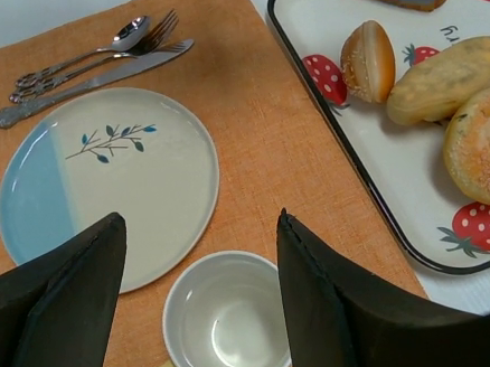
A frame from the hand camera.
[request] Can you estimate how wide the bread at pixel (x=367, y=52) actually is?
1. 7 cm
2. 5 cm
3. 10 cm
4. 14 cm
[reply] 2
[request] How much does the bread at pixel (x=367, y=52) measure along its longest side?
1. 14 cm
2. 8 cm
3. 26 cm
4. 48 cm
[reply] 2
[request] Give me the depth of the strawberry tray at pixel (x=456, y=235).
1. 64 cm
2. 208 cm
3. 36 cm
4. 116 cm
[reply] 3
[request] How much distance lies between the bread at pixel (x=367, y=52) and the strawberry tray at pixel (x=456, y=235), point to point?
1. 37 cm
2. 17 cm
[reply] 2
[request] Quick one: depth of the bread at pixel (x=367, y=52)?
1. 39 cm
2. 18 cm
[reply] 1
